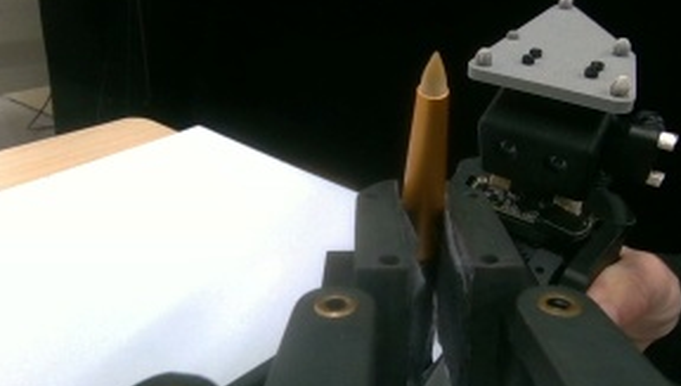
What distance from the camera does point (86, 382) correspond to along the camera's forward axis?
30.4 centimetres

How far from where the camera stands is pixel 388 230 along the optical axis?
90mm

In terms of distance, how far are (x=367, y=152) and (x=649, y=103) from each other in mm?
605

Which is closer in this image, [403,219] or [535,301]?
[535,301]

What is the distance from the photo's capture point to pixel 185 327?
14.02 inches

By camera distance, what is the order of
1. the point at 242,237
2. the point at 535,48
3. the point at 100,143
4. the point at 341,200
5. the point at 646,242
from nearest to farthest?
the point at 535,48, the point at 242,237, the point at 341,200, the point at 100,143, the point at 646,242

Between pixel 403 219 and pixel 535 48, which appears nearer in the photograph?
pixel 403 219

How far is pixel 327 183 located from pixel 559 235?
1.363 feet

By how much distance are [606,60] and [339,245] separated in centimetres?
33.9

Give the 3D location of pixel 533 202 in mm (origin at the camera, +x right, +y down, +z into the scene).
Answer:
(74, 4, 191)

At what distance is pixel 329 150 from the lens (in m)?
1.287

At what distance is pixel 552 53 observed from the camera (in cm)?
17.3

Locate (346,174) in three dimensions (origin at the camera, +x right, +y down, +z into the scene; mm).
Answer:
(17, -47, 1285)

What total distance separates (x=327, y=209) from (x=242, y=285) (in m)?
0.154

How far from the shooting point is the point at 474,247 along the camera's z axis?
8.1 centimetres

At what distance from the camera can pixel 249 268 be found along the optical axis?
1.396ft

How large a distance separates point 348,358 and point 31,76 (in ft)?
6.426

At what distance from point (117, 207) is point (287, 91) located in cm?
86.9

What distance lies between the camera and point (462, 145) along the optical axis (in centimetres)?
113.0

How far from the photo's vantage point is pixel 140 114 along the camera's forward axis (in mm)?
1543

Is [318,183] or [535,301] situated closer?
[535,301]

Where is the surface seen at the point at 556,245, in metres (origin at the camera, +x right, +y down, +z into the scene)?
(0.079, 0.019, 0.182)

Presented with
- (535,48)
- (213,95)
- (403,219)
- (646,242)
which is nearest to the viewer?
(403,219)
